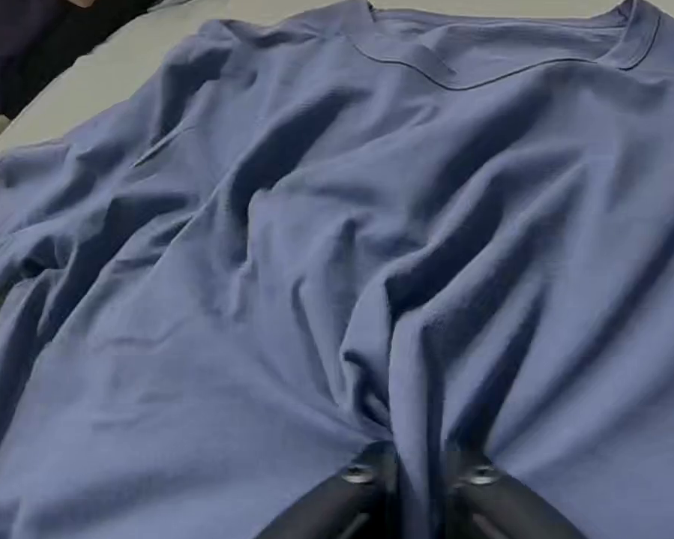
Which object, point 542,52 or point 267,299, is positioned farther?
point 542,52

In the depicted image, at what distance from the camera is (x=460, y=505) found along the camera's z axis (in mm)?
75

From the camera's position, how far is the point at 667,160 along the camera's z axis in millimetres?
125

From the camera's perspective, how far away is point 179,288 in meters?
0.162

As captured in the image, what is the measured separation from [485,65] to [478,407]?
6.64 inches

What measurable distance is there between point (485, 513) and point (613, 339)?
6.9 cm

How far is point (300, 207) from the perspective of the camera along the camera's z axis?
16.3 centimetres

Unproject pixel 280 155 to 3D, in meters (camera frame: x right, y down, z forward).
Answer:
(-0.026, -0.050, 0.186)

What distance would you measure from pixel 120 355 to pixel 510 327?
14.3 centimetres

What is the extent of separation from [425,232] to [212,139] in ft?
0.439

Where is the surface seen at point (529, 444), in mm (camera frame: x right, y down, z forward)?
(50, 47, 100)

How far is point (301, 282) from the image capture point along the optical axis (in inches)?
5.69

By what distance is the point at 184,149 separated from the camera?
0.704 ft

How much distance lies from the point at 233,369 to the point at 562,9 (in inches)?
11.47

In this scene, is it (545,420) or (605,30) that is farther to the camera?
(605,30)

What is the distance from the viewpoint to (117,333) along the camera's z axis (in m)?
0.162

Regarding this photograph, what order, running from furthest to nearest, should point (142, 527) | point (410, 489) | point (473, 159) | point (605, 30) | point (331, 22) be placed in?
point (331, 22) > point (605, 30) > point (473, 159) > point (142, 527) > point (410, 489)

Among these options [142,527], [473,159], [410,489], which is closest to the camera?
[410,489]

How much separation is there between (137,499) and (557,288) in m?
0.152

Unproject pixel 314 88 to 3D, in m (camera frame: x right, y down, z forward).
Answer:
(-0.013, -0.089, 0.199)

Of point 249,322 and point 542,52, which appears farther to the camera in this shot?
point 542,52

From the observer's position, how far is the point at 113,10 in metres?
0.516

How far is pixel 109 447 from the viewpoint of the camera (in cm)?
13.0
